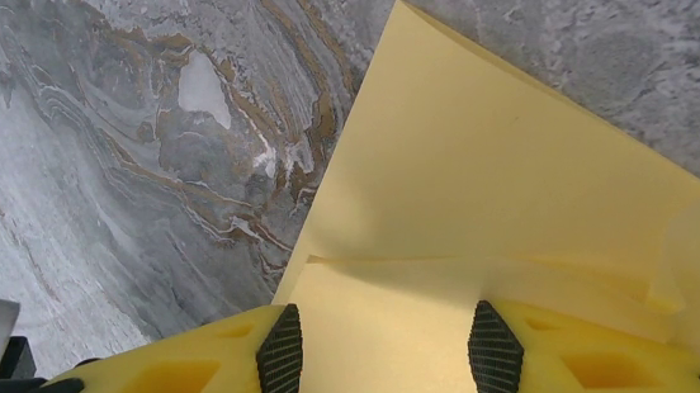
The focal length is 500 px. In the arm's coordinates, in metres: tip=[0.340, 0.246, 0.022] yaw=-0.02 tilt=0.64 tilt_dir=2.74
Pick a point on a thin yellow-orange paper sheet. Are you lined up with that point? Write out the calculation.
Thin yellow-orange paper sheet: pixel (473, 186)
Spot straight below the gripper: (415, 303)
Offset right in the image ~ 0.012 m
Offset up in the image ~ 0.027 m
Image right, in the arm's axes = (cos(yaw), sin(yaw)) = (cos(-0.02), sin(-0.02)) = (1.000, -0.020)
Image up, in the arm's axes = (-sin(yaw), cos(yaw)) = (0.020, 1.000)
Move = offset right * image right + offset up * image up = 0.012 * (1.000, -0.020) + 0.027 * (0.020, 1.000) = (0.013, 0.027) m
Target = tip + move = (0.340, 0.246) + (0.013, 0.027) = (0.353, 0.273) m
Length of the move = sqrt(0.013**2 + 0.027**2) = 0.030 m
Lined up (within 0.02 m)? 0.030 >= 0.02, so no
